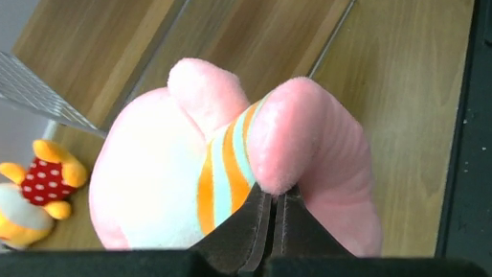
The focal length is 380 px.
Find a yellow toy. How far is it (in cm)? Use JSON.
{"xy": [23, 208], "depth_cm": 60.3}
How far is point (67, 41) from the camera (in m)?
0.35
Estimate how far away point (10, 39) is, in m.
0.65
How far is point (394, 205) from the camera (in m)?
0.44
